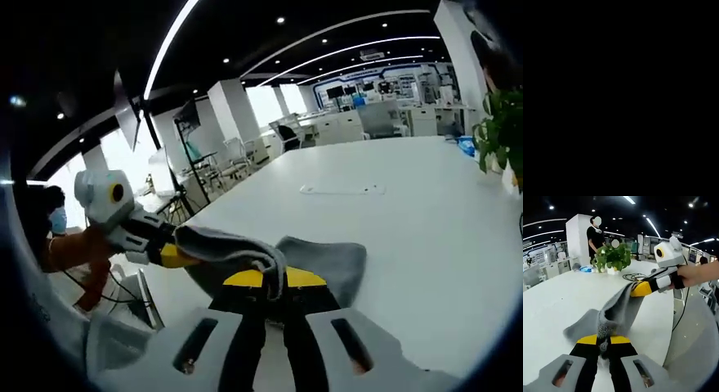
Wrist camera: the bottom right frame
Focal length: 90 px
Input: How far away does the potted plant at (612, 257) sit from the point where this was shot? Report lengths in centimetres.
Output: 68.4 cm.
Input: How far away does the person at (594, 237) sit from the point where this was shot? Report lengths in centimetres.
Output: 137.0 cm.
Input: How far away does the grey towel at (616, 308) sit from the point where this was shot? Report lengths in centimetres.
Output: 14.3 cm.
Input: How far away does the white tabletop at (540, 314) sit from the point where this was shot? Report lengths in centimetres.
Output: 29.8 cm.
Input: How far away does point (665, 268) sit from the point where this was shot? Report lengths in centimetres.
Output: 21.3 cm.
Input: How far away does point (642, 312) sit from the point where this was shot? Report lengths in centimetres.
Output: 39.3 cm.
